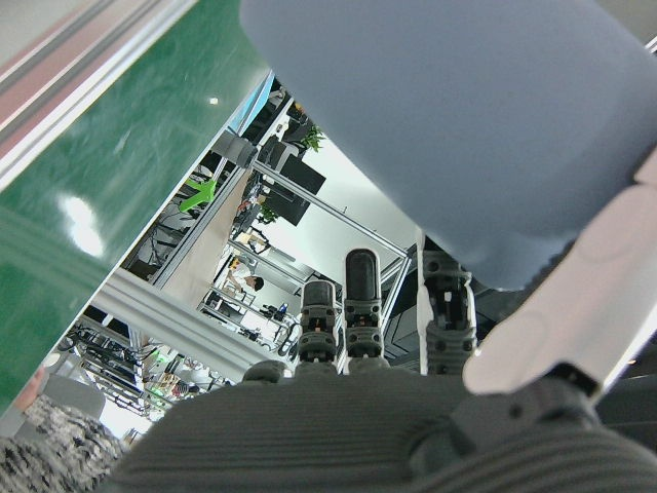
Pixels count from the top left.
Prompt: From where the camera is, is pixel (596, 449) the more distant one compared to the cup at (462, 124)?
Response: Nope

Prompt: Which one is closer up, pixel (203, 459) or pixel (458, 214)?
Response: pixel (203, 459)

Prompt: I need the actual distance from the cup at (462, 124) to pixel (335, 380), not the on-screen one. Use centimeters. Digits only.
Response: 13.3

